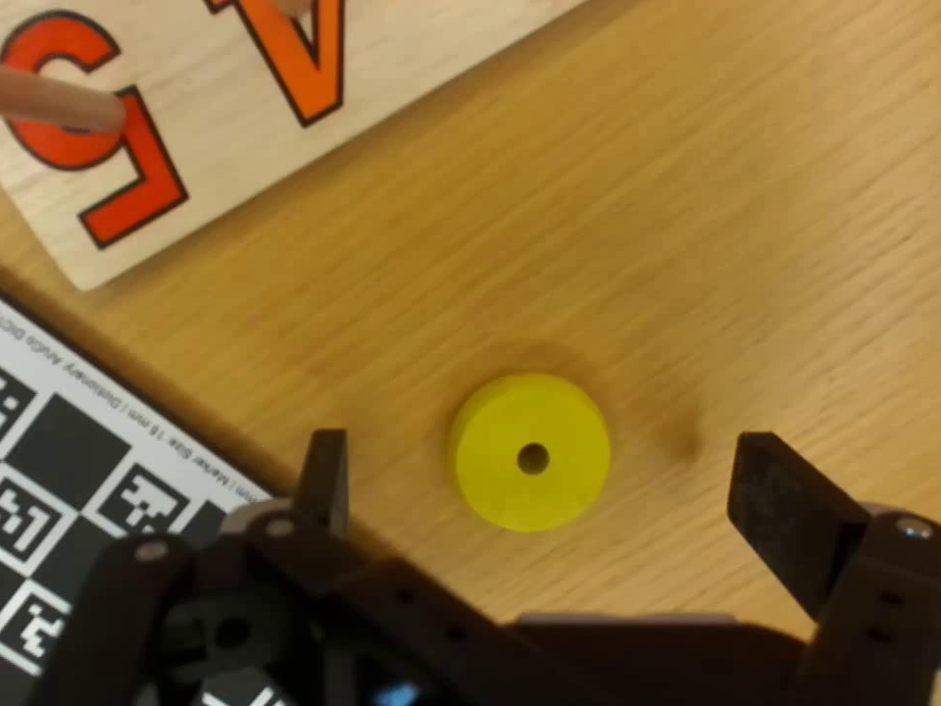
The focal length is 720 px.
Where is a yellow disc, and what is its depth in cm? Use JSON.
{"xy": [531, 504], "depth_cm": 16.4}
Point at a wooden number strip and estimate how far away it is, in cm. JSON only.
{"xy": [217, 127], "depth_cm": 13.6}
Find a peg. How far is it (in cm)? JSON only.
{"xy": [11, 94], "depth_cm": 9.6}
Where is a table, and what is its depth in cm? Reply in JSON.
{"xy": [757, 245], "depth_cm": 15.6}
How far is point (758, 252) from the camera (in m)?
0.157
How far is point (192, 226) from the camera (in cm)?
14.1
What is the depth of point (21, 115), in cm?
10.1
